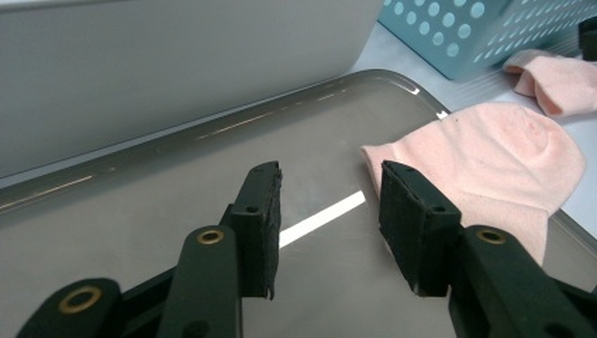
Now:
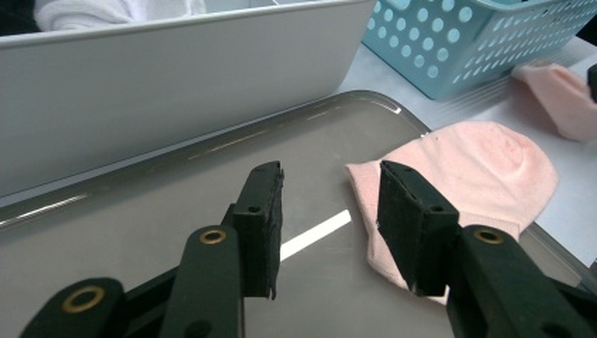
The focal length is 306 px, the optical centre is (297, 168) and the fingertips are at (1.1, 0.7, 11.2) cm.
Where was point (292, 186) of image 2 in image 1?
[305, 168]
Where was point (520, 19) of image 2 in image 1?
out of view
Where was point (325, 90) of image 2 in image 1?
[339, 70]
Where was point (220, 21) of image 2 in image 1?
out of view
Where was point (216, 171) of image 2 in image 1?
[225, 152]
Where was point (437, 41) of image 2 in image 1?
[459, 17]
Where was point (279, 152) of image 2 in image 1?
[291, 133]
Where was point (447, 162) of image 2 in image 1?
[467, 145]
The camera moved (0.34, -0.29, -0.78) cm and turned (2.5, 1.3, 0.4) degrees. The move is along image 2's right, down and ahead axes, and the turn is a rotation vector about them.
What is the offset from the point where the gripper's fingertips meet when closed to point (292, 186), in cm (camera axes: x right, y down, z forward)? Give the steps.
In image 1: (305, 168)
Lens distortion: small
Without the rotation = (305, 168) rotated by (-2.5, -1.3, -0.4) degrees = (298, 181)
Shift in x = 298 − 292 = 6 px, too small to triangulate
Depth ≈ 17.3 cm
Right of the camera = (x − centre x) × depth / focal length = (292 − 297) × 17.3 / 306 = -0.3 cm
Down from the camera = (y − centre y) × depth / focal length = (186 − 168) × 17.3 / 306 = 1.0 cm
Offset = (right, down, depth) − fingertips = (-0.3, 1.0, 17.3) − (1.1, 0.7, 11.2) = (-1.4, 0.3, 6.1) cm
Would the fingertips close on that exact spot? no
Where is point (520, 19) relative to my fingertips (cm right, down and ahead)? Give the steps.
In image 1: out of view, so can't triangulate
Depth ≈ 22.1 cm
Right of the camera ≈ 16.3 cm
Down from the camera ≈ -10.9 cm
Offset = (right, down, depth) − fingertips = (16.3, -10.9, 22.1) − (1.1, 0.7, 11.2) = (15.2, -11.6, 10.9) cm
Would the fingertips close on that exact spot? no
